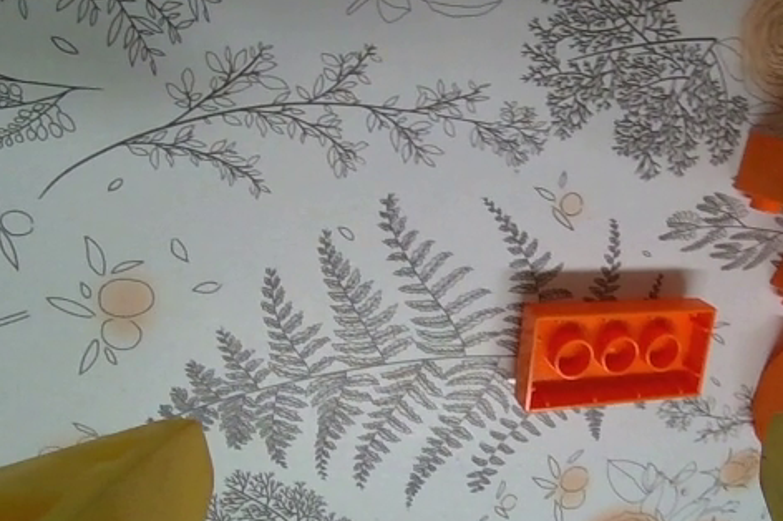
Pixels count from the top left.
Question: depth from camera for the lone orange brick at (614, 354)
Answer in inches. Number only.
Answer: 8.2

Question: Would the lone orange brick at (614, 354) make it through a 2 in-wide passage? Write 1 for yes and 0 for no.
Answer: 1

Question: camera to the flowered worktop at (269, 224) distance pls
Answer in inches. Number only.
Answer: 6.8

